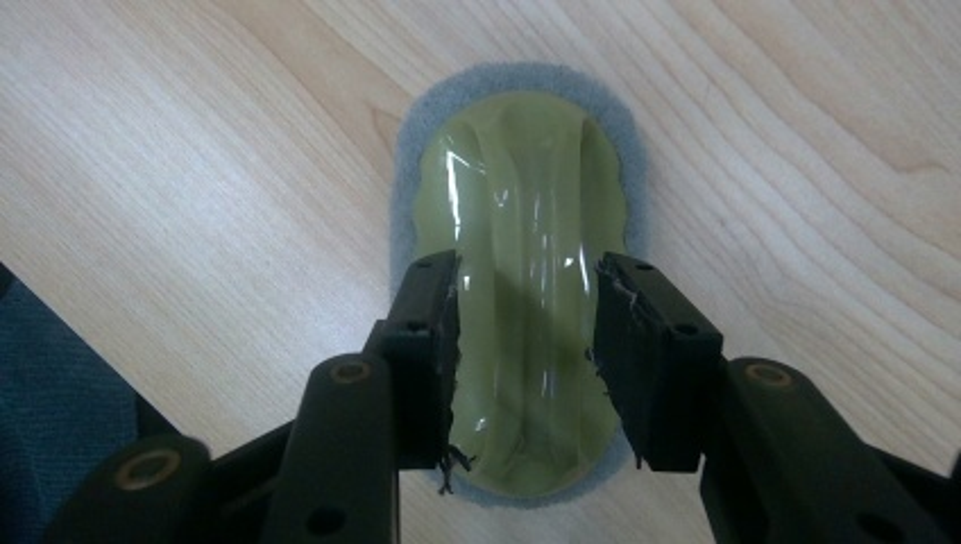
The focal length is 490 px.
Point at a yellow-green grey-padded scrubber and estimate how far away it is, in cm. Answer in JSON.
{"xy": [522, 202], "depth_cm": 10.9}
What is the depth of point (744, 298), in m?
0.17
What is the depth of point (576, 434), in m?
0.12
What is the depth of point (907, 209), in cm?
17.3
